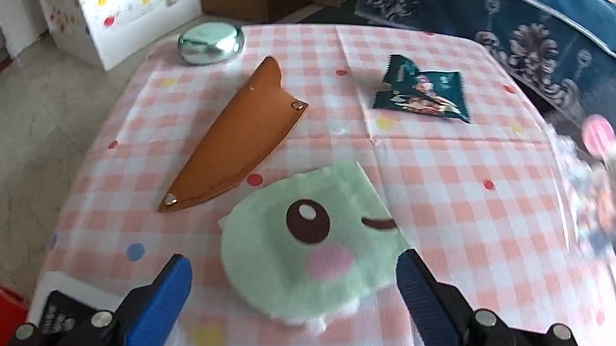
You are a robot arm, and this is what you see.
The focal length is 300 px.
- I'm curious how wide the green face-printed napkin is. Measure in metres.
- About 0.086 m across.
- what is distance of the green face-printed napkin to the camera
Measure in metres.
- Looks like 0.143 m.
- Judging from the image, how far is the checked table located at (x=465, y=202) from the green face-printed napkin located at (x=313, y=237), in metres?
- About 0.104 m, straight-line.
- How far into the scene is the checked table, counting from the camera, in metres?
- 0.169 m, roughly.
